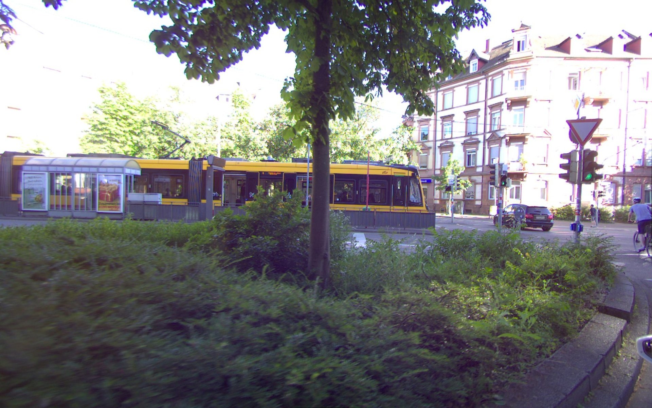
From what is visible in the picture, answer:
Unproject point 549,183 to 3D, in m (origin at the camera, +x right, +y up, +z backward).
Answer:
(22.80, 2.33, -34.48)

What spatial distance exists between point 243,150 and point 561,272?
38.3 meters

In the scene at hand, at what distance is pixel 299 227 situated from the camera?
4.93 metres

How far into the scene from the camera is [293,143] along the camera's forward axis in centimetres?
427

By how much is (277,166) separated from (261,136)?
18.4 metres

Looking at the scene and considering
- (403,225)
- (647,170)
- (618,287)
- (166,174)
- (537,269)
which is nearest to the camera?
(537,269)

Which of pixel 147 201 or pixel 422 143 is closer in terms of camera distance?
pixel 147 201

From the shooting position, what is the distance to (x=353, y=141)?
32.0 m

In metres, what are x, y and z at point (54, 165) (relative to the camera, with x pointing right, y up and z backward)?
(-13.67, 1.96, -16.70)

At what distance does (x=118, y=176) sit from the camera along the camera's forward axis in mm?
16510

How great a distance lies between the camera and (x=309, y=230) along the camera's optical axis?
4.33m

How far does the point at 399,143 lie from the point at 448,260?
38.1m

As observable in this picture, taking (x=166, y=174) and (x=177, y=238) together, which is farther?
(x=166, y=174)

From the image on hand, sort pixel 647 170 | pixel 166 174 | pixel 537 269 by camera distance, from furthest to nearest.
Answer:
1. pixel 647 170
2. pixel 166 174
3. pixel 537 269

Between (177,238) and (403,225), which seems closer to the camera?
(177,238)

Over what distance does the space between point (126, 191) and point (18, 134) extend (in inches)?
1546

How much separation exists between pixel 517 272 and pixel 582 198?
117 ft

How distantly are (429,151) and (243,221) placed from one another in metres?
41.7

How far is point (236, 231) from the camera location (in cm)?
543

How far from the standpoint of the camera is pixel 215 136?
3939 centimetres

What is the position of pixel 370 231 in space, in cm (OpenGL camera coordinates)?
(189, -108, -1512)

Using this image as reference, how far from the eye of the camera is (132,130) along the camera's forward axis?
38.6m

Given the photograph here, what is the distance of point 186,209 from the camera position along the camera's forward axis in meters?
16.5
